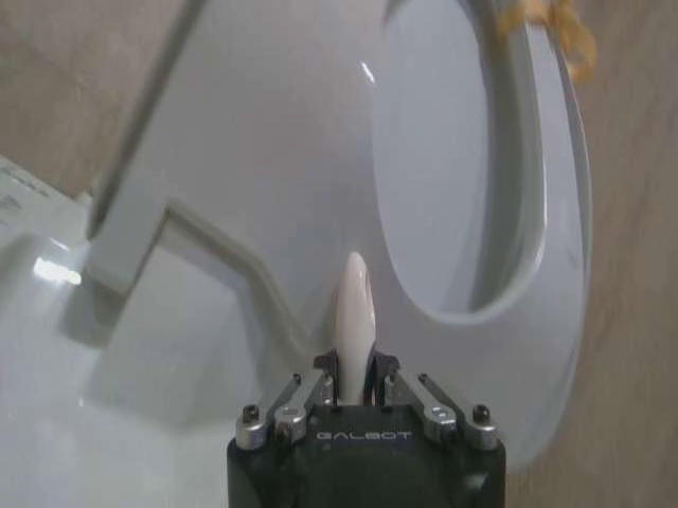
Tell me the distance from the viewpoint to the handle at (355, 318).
0.18 m.
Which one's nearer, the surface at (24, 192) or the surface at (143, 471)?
The surface at (143, 471).
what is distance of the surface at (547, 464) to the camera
0.57 m.
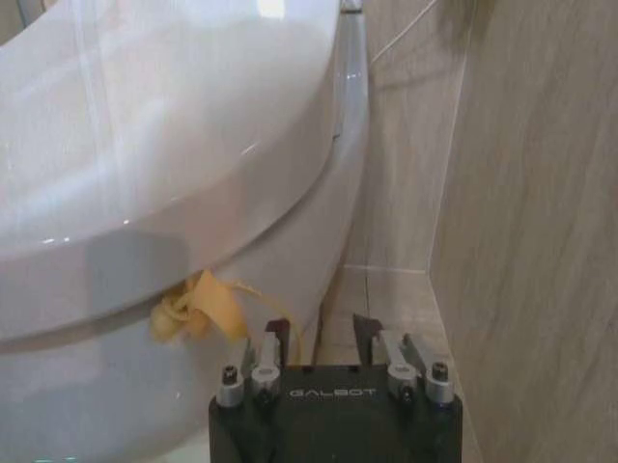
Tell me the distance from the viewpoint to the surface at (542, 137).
0.43 m.
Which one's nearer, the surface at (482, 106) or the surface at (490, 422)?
The surface at (490, 422).
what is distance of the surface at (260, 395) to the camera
0.12 m.
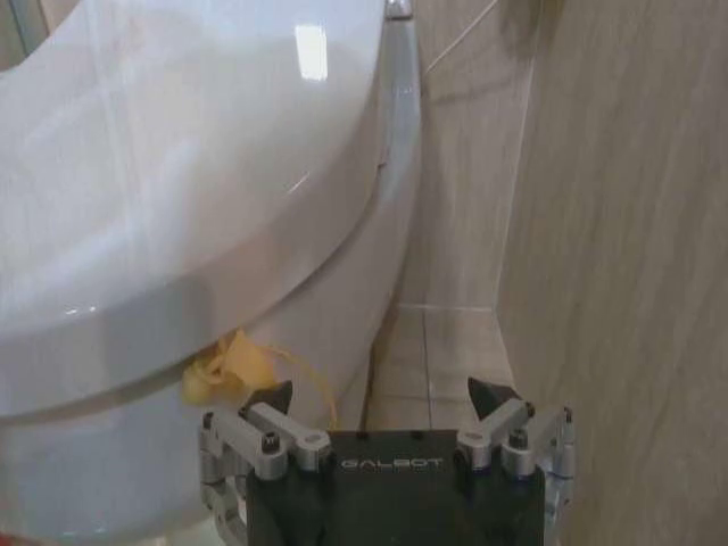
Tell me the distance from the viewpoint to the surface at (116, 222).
0.21 m.
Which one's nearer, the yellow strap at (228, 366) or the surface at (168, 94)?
The yellow strap at (228, 366).
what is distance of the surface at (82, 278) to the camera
0.18 m.
